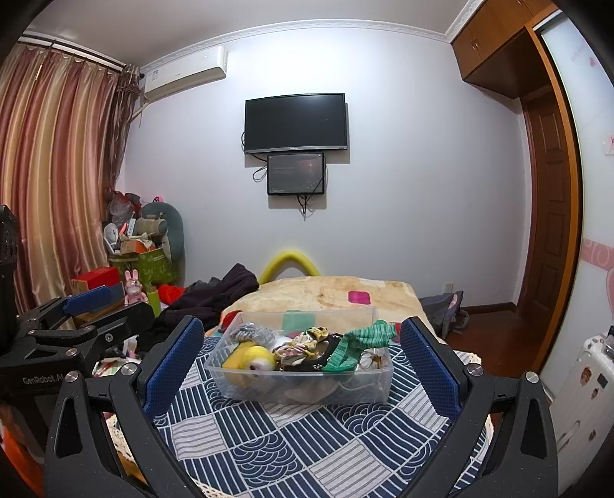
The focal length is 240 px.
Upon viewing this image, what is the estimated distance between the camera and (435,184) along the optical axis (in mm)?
1494

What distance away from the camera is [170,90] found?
1538 millimetres

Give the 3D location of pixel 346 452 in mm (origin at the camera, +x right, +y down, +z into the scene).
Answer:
(56, 238, 207)

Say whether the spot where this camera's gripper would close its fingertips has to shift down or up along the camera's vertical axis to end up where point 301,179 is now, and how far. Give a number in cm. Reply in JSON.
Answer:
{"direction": "up", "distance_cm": 54.4}

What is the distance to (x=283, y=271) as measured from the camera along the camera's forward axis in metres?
1.78

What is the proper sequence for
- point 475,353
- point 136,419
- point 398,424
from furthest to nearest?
1. point 475,353
2. point 398,424
3. point 136,419

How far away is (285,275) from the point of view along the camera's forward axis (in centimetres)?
178.5

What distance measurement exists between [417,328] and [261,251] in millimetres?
1712

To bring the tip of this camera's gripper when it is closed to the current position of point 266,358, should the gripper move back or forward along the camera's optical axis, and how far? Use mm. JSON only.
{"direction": "forward", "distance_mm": 160}

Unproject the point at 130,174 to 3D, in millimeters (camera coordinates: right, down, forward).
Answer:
(-1647, -781, 1772)

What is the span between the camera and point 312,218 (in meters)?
1.68

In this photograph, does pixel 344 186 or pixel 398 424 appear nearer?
pixel 398 424

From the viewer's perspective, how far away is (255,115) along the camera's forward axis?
1.48 m

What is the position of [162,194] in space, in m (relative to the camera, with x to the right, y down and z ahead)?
(-1.201, -0.528, 1.771)

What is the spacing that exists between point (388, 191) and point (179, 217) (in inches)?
63.67

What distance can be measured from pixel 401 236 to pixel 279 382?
1574 millimetres

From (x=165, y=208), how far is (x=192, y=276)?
0.62 m

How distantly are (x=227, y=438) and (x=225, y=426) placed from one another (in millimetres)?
23

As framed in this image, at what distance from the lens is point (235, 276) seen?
105.4 cm

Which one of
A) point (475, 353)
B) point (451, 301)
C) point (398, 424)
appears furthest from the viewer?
point (451, 301)

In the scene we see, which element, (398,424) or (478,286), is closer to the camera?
(398,424)

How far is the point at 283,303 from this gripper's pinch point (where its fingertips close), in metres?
0.66

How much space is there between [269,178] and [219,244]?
2.162 feet

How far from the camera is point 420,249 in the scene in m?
1.62

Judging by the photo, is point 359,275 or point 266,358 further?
point 359,275

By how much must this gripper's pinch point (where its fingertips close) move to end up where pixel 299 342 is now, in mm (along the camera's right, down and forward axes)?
(-2, 80, 171)

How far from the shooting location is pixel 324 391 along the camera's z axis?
27.6 centimetres
